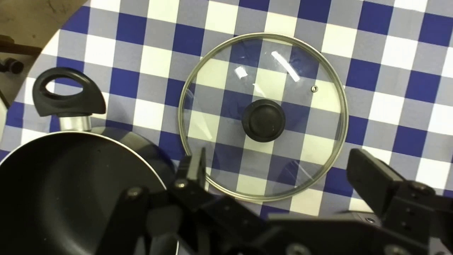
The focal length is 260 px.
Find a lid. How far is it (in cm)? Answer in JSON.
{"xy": [263, 112], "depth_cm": 33.3}
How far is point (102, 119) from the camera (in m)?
0.40
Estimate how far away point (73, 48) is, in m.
0.39
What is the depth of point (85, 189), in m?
0.41
